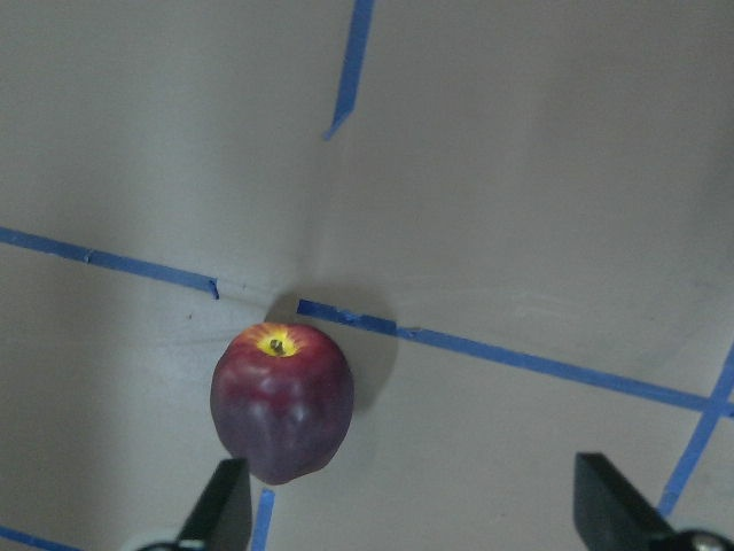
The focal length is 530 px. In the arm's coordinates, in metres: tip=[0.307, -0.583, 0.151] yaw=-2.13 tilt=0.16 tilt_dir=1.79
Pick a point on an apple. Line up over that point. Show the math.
Apple: pixel (281, 401)
Spot straight below the gripper: (420, 314)
Offset right in the image ≈ -0.068 m
Offset up in the image ≈ -0.027 m
Image right, in the arm's axes = (cos(yaw), sin(yaw)) = (cos(-2.13), sin(-2.13)) = (-0.531, -0.848)
Image up, in the arm's axes = (-sin(yaw), cos(yaw)) = (0.848, -0.531)
Move = offset right * image right + offset up * image up = -0.068 * (-0.531, -0.848) + (-0.027) * (0.848, -0.531) = (0.013, 0.072) m
Target = tip + move = (0.307, -0.583) + (0.013, 0.072) = (0.320, -0.511) m
Distance to move = sqrt(0.013^2 + 0.072^2) = 0.073 m
Already lined up (within 0.02 m)? 0.073 >= 0.02, so no
